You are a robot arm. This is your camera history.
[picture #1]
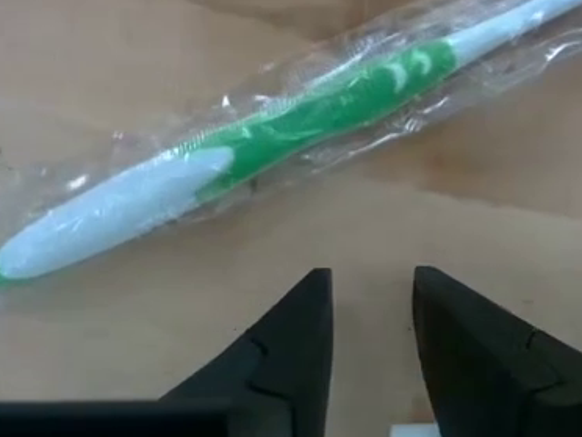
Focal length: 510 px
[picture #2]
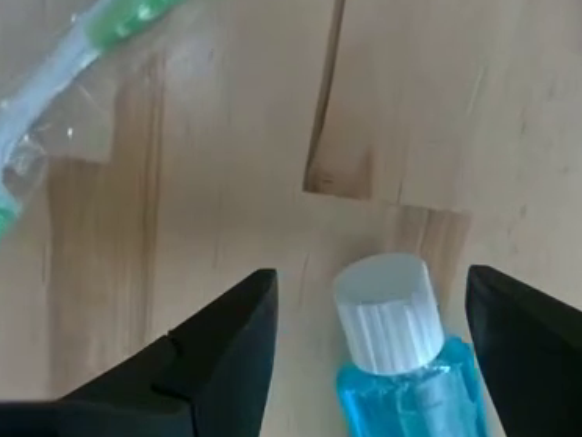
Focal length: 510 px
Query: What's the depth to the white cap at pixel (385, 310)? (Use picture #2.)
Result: about 11.8 cm
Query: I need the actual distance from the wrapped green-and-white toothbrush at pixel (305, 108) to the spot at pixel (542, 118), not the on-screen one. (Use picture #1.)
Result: about 5.0 cm
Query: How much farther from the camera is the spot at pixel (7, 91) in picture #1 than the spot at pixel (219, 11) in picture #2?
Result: 2.1 cm
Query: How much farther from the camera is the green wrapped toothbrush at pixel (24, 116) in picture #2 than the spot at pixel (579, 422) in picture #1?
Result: 6.2 cm
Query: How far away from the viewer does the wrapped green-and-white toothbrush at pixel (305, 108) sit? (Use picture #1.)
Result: about 10.6 cm
